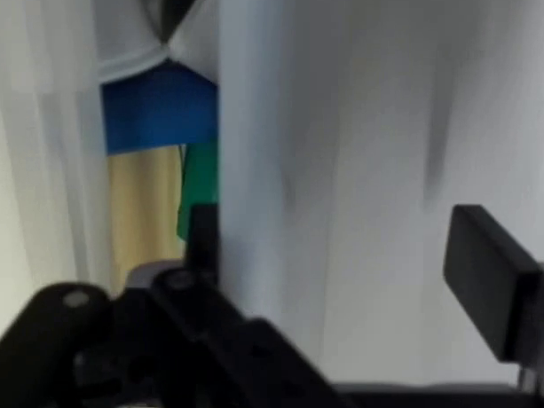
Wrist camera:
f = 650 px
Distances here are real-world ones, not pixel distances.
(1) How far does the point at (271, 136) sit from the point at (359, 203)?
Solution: Around 4.8 centimetres.
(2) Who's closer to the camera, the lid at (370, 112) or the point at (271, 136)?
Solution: The point at (271, 136).
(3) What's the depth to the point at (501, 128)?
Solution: Around 20.0 centimetres.
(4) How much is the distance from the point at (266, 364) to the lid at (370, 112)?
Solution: Around 8.8 centimetres.
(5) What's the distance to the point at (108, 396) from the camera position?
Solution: Around 11.6 centimetres.
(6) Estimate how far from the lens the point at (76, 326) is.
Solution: Around 10.6 centimetres.
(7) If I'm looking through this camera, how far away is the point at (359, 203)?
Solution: Around 17.4 centimetres.
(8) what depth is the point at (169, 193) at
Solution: Around 27.8 centimetres.
